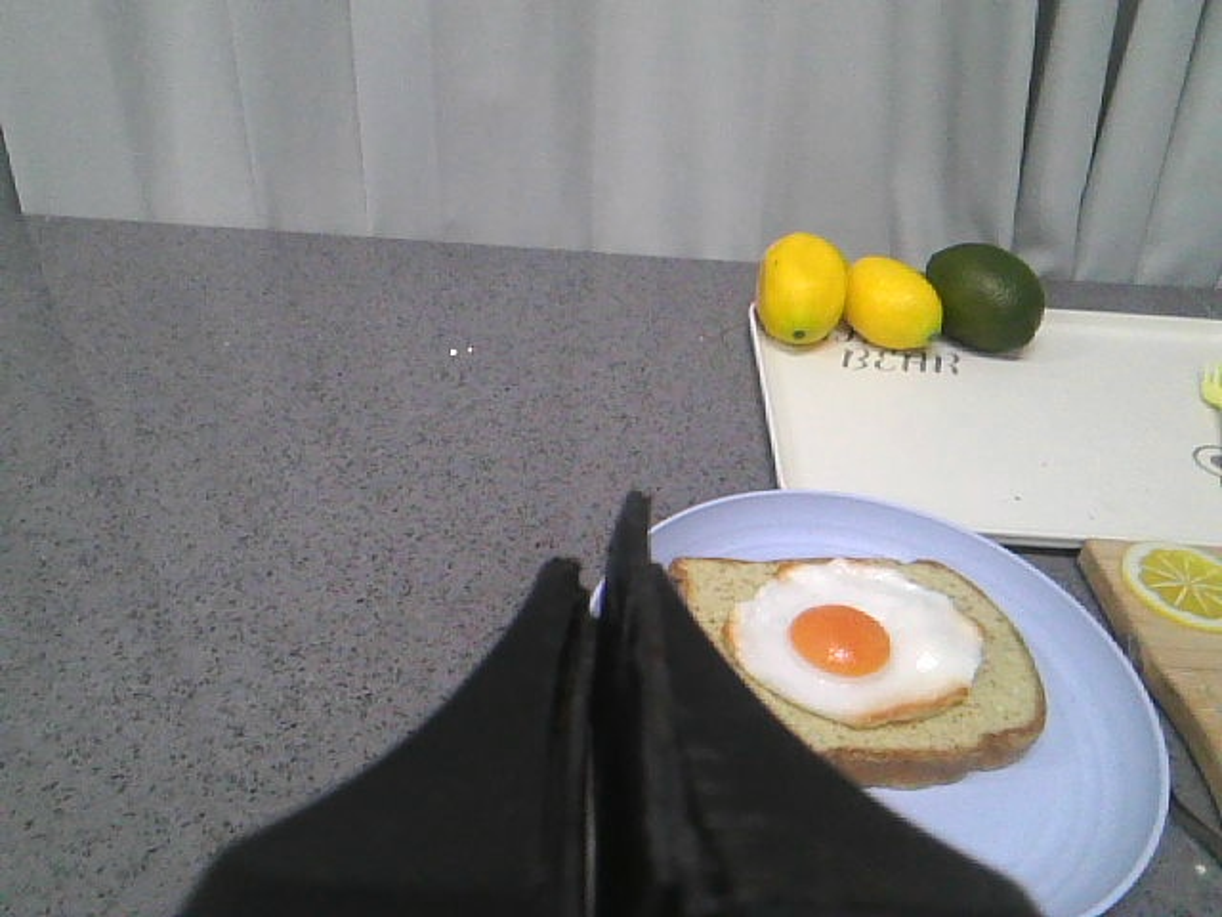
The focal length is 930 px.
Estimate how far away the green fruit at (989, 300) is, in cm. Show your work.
Physical size ≈ 7.6 cm
Opposite edges: (973, 244), (1004, 350)
Apparent size = √((1004 − 973)² + (350 − 244)²) = 110 px
Depth = focal length × physical size / apparent size = 930 × 7.6 / 110 = 64.3 cm
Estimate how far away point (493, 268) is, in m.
0.75
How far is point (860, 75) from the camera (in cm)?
69.3
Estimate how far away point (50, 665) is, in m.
0.40
